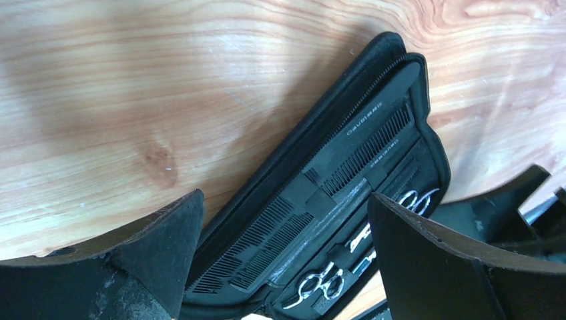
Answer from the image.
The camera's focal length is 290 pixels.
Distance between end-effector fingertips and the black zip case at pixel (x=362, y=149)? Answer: 81 millimeters
